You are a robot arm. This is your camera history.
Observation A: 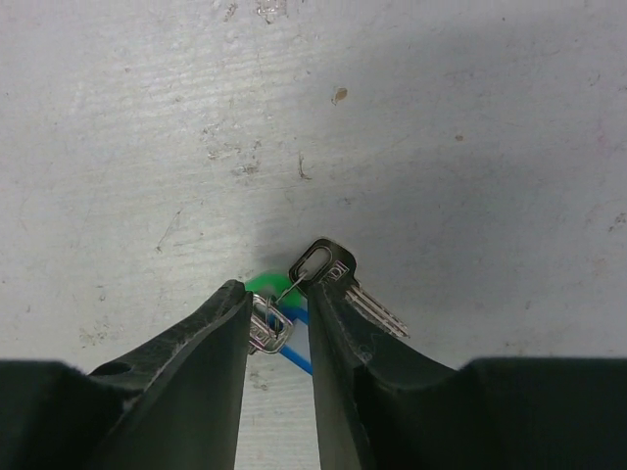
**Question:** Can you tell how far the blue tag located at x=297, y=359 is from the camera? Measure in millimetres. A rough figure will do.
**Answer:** 180

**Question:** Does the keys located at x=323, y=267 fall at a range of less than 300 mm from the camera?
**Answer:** Yes.

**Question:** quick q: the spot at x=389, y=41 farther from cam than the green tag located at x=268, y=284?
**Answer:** No.

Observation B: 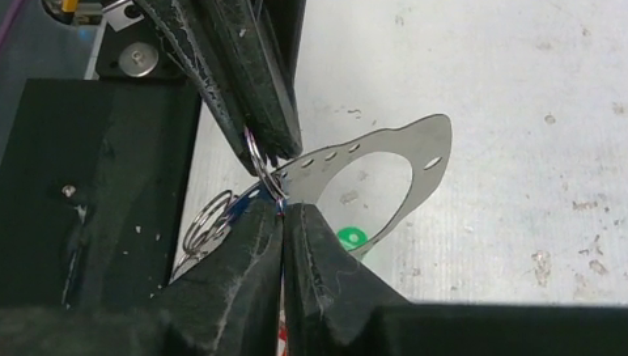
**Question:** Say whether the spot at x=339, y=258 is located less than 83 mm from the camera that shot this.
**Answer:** No.

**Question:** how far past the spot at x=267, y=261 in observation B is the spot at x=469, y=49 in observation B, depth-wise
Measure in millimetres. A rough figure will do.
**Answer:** 300

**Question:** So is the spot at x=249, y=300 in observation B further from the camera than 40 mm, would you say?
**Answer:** Yes.

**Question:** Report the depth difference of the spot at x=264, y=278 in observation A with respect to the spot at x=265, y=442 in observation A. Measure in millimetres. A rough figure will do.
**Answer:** -29

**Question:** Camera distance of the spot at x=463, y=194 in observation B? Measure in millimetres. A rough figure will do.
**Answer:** 368

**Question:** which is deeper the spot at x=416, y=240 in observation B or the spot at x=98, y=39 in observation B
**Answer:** spot at x=98, y=39 in observation B

